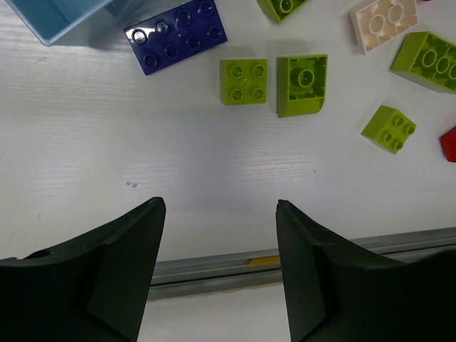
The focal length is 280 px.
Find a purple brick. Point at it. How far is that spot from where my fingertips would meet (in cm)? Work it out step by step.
Where the fingertips would meet: pixel (216, 205), depth ≈ 14.9 cm
Purple brick: pixel (187, 30), depth ≈ 18.7 cm
Ahead = object depth - fingertip depth = 18.7 - 14.9 = 3.8 cm
Right of the fingertips ≈ -2.1 cm
Down from the fingertips ≈ -11.3 cm
Distance = √(ahead² + right² + down²) = √(3.8² + (-2.1)² + (-11.3)²) = 12.1 cm
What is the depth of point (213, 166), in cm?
24.0
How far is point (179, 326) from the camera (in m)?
0.295
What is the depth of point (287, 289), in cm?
11.7
